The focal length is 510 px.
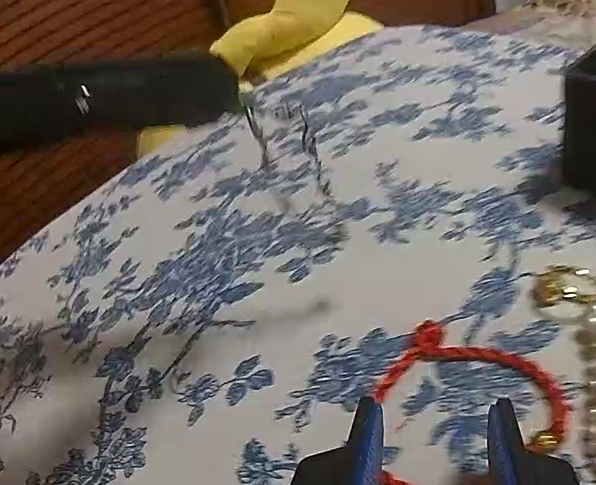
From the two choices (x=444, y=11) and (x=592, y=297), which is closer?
(x=592, y=297)

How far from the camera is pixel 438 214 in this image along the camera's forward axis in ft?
0.705

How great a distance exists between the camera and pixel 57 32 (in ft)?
2.327

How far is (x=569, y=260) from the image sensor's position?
17.4cm

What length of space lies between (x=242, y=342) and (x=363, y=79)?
0.231 metres

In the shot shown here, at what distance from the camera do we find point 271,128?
32.8 centimetres

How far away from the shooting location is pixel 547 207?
199 millimetres

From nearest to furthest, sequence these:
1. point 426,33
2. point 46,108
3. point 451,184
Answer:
point 46,108, point 451,184, point 426,33

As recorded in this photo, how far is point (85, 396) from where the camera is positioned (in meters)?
0.196

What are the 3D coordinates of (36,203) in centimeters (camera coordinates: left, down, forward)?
(44.0, -7.1, 77.3)

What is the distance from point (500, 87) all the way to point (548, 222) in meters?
0.140

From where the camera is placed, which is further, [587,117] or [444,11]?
[444,11]

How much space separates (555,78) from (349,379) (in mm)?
247

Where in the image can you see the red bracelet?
[472,361]

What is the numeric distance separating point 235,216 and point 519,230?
0.137 meters

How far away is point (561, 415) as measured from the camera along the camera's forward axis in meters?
0.129

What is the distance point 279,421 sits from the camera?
0.525ft

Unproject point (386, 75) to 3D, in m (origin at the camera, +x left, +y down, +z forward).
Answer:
(-0.058, -0.119, 0.350)
